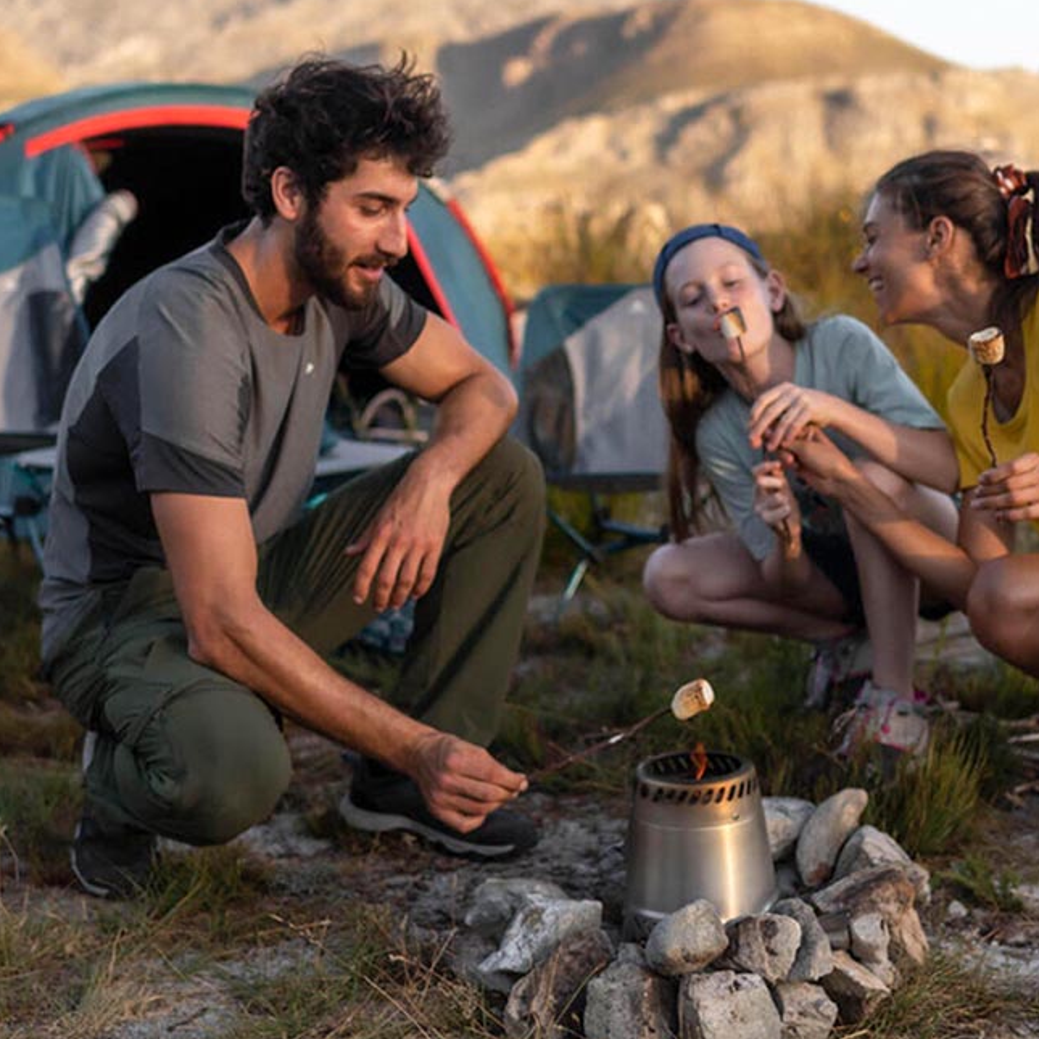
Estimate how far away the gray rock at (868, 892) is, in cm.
244.3
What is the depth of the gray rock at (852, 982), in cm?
228.7
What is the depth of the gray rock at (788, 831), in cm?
275.6
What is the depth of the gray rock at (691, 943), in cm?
222.7
